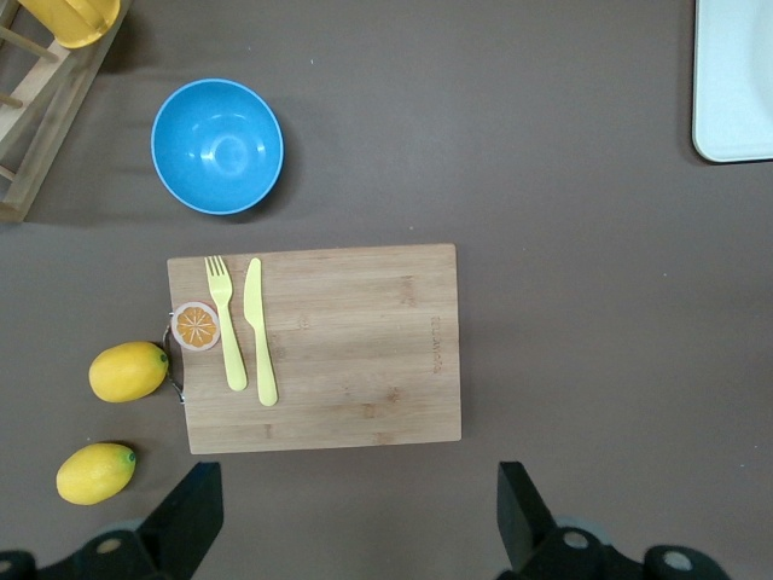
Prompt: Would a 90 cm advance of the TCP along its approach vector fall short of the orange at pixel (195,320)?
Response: nope

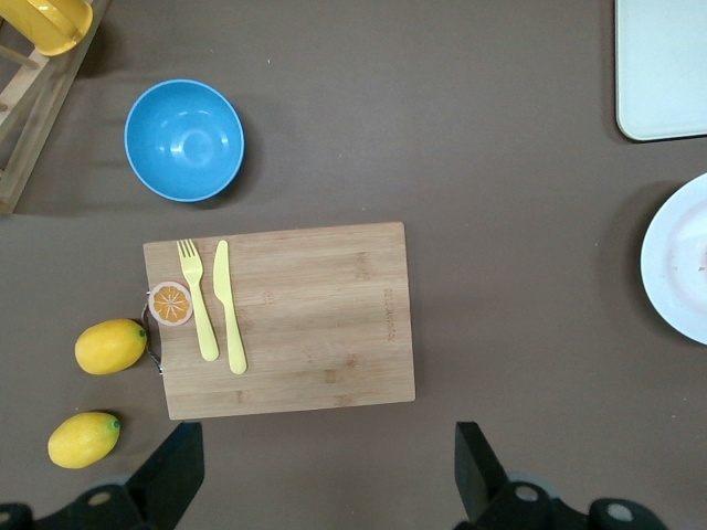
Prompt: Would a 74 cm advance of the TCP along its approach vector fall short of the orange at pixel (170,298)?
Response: nope

